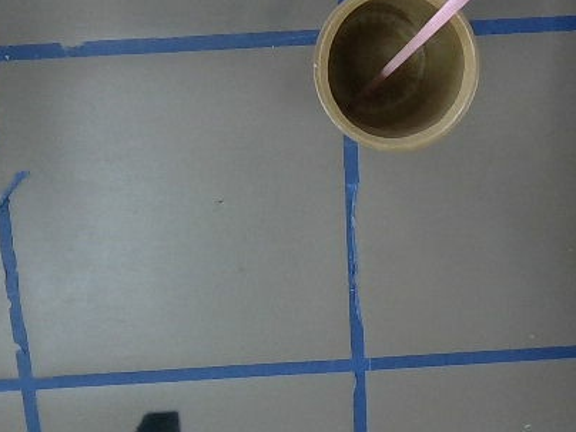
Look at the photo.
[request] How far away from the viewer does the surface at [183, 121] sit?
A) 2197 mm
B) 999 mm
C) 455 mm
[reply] C) 455 mm
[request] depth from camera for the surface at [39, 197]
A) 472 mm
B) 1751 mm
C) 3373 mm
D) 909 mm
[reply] A) 472 mm
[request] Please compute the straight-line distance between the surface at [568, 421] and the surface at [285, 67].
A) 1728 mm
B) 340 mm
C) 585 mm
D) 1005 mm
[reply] B) 340 mm
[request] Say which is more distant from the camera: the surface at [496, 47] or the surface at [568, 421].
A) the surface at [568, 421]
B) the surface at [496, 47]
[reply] A) the surface at [568, 421]
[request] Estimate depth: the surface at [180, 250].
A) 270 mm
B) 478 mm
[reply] B) 478 mm
